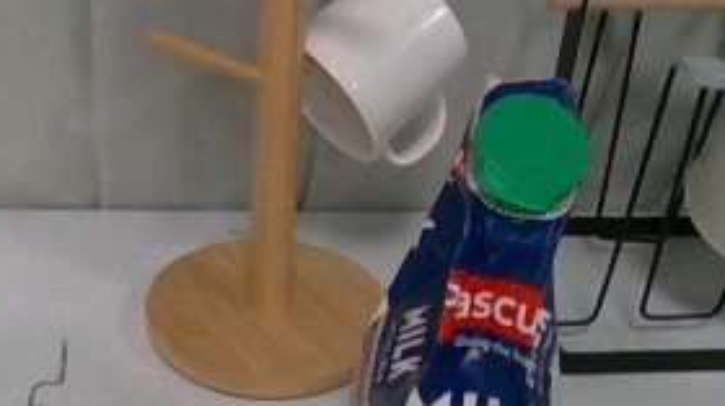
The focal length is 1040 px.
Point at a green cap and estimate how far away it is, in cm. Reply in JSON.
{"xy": [529, 161], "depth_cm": 26.6}
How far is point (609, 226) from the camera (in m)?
0.614
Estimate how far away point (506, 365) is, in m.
0.289
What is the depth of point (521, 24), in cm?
55.2
